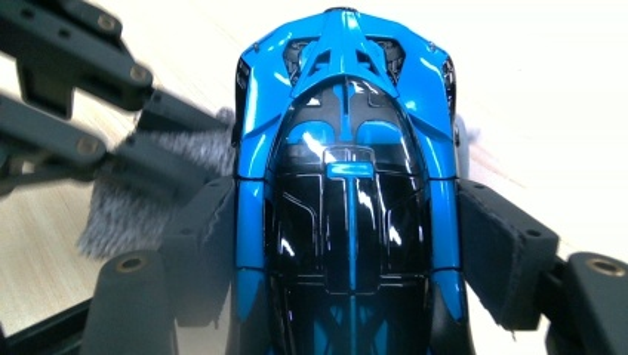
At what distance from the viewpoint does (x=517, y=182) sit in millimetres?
195

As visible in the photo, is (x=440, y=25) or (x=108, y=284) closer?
(x=108, y=284)

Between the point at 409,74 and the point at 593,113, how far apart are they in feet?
0.673

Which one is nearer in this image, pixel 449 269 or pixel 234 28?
pixel 449 269

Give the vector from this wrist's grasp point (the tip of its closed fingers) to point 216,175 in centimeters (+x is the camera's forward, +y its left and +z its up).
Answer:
(1.0, 4.5, 0.7)

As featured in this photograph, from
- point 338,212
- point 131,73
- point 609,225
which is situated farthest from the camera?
point 609,225

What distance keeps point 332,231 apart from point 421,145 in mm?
31

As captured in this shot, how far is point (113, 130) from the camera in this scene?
221 millimetres

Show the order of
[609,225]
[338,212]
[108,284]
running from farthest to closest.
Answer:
1. [609,225]
2. [338,212]
3. [108,284]

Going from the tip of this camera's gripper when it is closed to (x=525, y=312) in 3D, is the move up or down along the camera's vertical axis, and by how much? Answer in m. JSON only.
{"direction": "down", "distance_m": 0.022}

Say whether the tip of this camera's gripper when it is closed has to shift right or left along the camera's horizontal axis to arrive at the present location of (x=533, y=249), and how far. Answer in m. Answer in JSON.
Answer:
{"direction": "right", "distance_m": 0.034}

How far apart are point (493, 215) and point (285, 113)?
0.055 meters

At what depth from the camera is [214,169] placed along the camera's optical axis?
122 mm

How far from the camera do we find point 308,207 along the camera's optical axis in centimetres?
7.8

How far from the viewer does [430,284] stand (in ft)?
0.257

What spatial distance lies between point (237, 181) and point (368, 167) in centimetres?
3.3

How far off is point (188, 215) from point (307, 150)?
0.032 meters

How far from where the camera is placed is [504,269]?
67mm

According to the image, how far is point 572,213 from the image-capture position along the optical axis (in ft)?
0.607

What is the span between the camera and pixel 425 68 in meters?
0.088

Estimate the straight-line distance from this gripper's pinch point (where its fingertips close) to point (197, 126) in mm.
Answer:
59

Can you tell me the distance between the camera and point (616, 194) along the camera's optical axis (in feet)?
0.620

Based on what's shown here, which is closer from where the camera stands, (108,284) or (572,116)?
(108,284)

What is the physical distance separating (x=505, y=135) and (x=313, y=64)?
17.4 cm

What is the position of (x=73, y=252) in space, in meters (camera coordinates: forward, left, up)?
(0.185, 0.139, -0.044)

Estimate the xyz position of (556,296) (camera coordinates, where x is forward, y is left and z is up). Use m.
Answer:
(0.060, -0.046, -0.023)

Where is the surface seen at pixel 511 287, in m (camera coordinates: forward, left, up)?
(0.066, -0.041, -0.023)
